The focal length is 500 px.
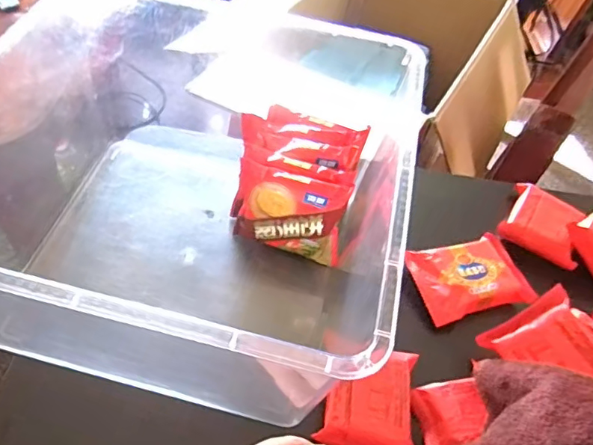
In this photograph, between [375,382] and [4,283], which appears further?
[375,382]

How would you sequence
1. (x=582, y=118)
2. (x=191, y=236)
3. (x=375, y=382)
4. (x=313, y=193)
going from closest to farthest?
(x=375, y=382)
(x=313, y=193)
(x=191, y=236)
(x=582, y=118)

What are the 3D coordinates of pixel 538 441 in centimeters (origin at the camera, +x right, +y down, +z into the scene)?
(10.3, 9.4, 21.5)

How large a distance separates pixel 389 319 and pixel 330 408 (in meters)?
0.13

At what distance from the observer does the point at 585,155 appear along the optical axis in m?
2.14

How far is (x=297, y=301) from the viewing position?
419 millimetres

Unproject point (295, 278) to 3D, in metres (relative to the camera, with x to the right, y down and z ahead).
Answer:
(-0.002, 0.050, 0.438)

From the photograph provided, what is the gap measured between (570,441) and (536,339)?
0.617 ft

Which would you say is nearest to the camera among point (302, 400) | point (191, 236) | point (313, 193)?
point (302, 400)

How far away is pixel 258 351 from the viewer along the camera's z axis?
0.22 metres

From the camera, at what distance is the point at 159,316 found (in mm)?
224

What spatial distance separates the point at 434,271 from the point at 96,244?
0.29m

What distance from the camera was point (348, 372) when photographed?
221 mm

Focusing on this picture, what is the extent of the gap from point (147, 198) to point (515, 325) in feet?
1.10

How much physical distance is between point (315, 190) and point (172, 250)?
13.7cm

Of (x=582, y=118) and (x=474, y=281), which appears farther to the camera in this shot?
(x=582, y=118)

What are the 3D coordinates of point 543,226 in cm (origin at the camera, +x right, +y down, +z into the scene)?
(22.7, 0.7, 49.2)

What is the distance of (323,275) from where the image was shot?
0.44 metres

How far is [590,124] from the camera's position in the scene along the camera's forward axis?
2384 mm

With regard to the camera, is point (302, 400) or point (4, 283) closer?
point (4, 283)

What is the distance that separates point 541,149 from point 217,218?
14.47 inches

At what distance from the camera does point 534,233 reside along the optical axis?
1.591 ft

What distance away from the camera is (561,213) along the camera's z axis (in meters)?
0.51
